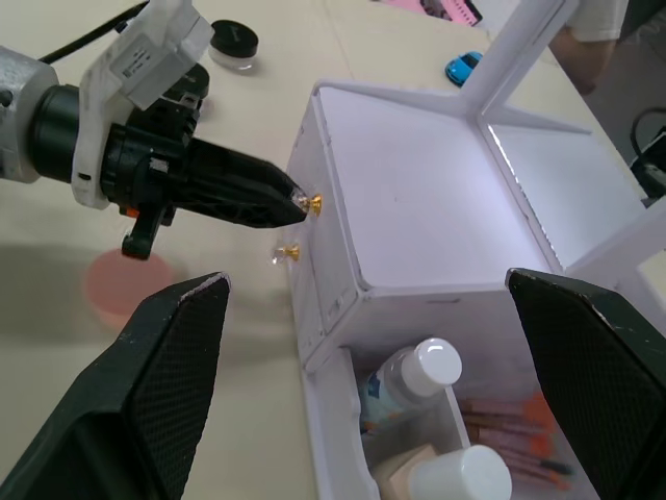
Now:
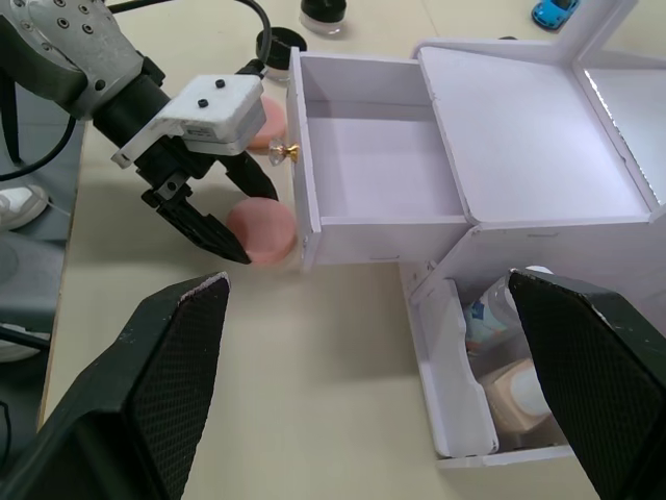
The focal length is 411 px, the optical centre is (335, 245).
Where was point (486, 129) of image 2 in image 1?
[385, 179]
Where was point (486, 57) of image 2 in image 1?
[391, 104]
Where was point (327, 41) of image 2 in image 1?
[237, 76]
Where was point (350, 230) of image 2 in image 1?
hidden
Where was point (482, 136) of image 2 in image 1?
[380, 187]
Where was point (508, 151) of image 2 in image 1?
[408, 205]
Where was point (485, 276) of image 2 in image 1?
[385, 343]
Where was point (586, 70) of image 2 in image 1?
[489, 125]
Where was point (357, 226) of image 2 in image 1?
hidden
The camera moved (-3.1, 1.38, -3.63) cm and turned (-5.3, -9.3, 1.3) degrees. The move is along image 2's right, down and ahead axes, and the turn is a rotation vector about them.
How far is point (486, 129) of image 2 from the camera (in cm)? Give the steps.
Same point in image 1: (385, 179)
Lens distortion: small
Corrected for the turn = (385, 179) rotated by (5.3, 9.3, -1.3) degrees = (454, 134)
Disparity in x = 454 - 486 = -32 px
Pixels from centre = 454 - 335 = 119 px
Depth = (focal length × move right - pixels from centre × move ahead) / disparity = (411 × (-3.1) - 119 × (-3.63)) / (-32) = (-1274.1 - (-431.97)) / (-32) = -842.13 / (-32) = 26.3 cm
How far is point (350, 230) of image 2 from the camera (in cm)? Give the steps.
Same point in image 1: hidden, so can't triangulate
Depth ≈ 21.7 cm
